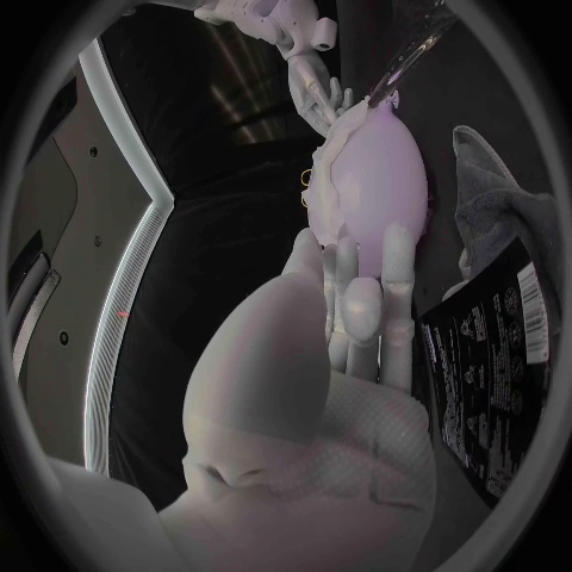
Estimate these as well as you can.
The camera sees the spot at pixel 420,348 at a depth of 183 millimeters.
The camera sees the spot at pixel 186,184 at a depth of 1123 millimeters.
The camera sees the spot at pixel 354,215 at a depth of 141 millimeters.
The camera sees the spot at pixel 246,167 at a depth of 1062 millimeters.
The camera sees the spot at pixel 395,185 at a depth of 119 millimeters.
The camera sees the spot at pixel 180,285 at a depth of 822 millimeters.
